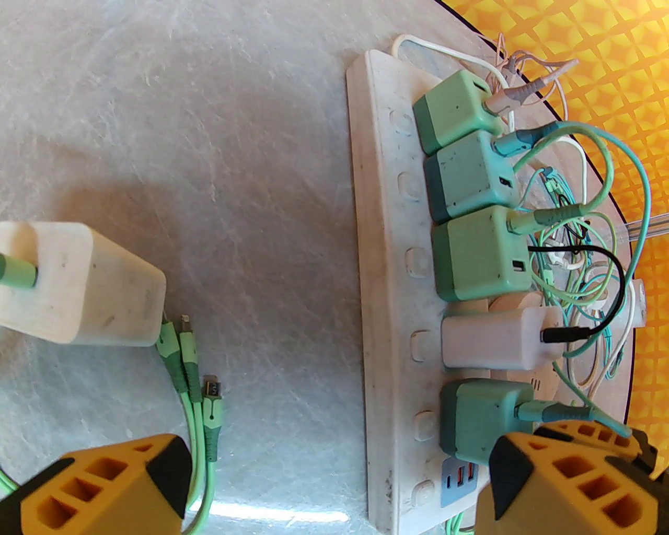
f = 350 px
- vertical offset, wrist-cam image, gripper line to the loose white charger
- 50 mm up
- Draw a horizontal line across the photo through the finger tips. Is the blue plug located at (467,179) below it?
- no
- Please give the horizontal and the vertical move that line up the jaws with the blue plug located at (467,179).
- 80 mm right, 53 mm up
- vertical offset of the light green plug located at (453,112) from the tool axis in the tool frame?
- 89 mm up
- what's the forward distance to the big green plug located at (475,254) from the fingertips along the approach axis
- about 82 mm
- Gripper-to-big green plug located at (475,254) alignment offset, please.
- 78 mm right, 22 mm up
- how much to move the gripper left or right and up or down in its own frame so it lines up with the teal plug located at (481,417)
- 79 mm right, 43 mm down
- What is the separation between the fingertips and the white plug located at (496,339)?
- about 101 mm
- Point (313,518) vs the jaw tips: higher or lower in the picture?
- lower
